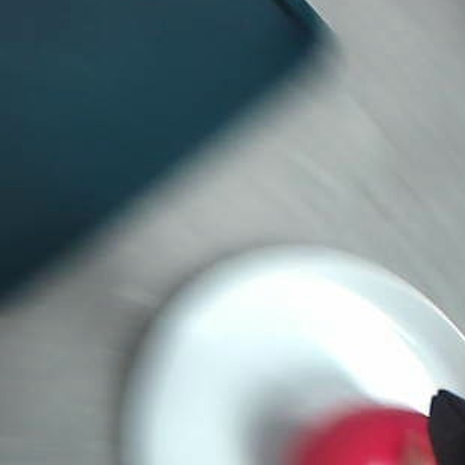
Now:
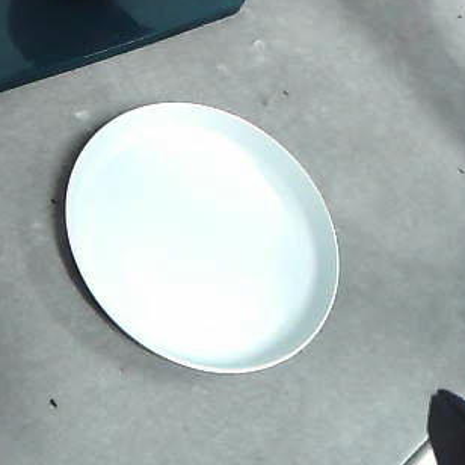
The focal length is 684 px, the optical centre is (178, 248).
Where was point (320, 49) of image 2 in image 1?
[445, 99]
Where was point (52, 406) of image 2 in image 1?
out of view
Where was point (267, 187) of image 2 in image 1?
[398, 345]
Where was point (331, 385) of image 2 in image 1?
out of view
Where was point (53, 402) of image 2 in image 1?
out of view
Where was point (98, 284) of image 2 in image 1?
out of view
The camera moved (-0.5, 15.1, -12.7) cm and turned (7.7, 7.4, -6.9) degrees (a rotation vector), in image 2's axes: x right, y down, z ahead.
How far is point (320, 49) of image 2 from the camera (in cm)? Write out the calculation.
Match in image 1: (445, 99)
Lens distortion: small
Without the rotation = (445, 99) rotated by (-7.7, -7.4, 6.9) degrees = (354, 223)
Shift in y = 223 - 49 = 174 px
Pixels from centre = 223 - 248 = -25 px
Depth = (focal length · move down - pixels from centre · move ahead) / shift = (684 · 15.1 - (-25) · (-12.7)) / 174 = (10328.4 - 317.5) / 174 = 10010.9 / 174 = 57.5 cm
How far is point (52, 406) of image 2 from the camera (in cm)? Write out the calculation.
Match in image 1: out of view, so can't triangulate
Estimated depth ≈ 36.9 cm
